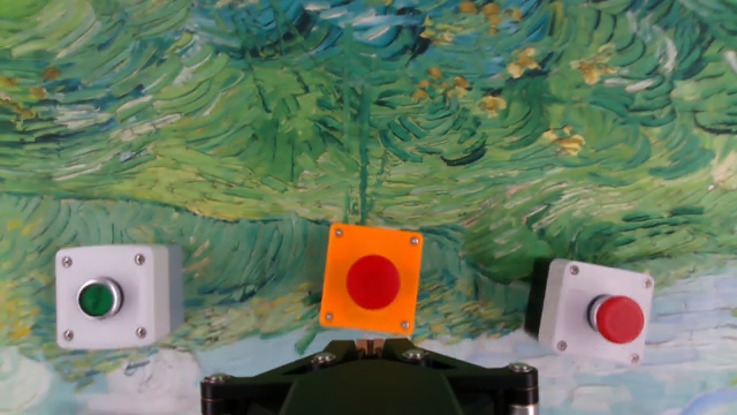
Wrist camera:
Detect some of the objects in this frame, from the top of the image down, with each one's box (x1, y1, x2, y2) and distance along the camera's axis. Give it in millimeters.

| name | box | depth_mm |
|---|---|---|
| orange box with red button | [320, 224, 423, 335] | 377 |
| white box with green button | [55, 244, 184, 349] | 378 |
| white box with red button | [538, 259, 654, 364] | 398 |

